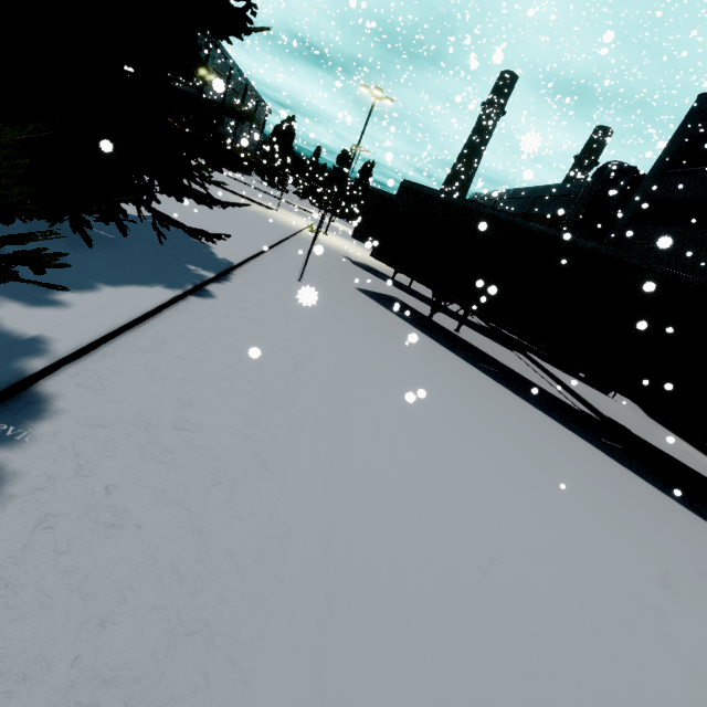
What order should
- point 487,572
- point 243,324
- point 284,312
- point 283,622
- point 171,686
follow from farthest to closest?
point 284,312, point 243,324, point 487,572, point 283,622, point 171,686

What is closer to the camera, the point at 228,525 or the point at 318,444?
the point at 228,525

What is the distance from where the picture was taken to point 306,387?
17.0 ft

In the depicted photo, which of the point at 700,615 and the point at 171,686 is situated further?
the point at 700,615

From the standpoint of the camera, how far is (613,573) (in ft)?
14.0

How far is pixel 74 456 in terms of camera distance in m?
2.66

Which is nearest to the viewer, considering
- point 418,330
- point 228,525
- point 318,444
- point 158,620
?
point 158,620

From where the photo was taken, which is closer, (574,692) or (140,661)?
(140,661)

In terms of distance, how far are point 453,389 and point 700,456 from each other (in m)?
12.1

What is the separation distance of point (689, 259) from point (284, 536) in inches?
873

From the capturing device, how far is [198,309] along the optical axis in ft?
19.3

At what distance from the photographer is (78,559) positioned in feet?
6.89

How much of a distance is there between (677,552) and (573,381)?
6.45m

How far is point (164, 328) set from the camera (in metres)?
4.89

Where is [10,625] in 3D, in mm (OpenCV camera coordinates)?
(-1685, 1338, 1736)

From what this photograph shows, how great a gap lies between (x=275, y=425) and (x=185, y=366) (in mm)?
1367

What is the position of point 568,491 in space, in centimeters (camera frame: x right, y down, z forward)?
(349, 223, 574)

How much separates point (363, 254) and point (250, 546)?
26334mm

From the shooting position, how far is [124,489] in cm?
259

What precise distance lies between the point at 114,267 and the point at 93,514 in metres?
4.59

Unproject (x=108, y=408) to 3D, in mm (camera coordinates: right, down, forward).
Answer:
(-2233, 499, 3227)

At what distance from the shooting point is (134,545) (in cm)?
229

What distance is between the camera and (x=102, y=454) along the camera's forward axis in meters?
2.78
